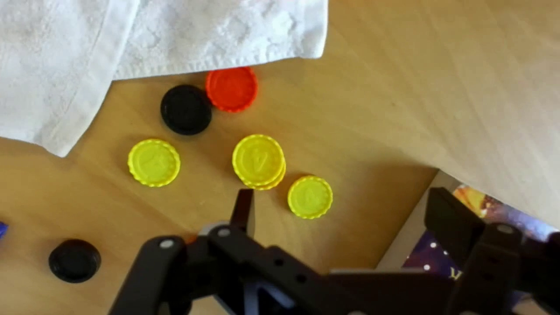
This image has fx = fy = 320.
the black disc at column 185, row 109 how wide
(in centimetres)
3.1 cm
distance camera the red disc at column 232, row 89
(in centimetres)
19.9 cm
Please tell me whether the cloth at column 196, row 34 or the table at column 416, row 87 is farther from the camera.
The table
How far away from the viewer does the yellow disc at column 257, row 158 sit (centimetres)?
19.8 cm
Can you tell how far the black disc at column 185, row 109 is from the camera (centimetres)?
20.0 cm
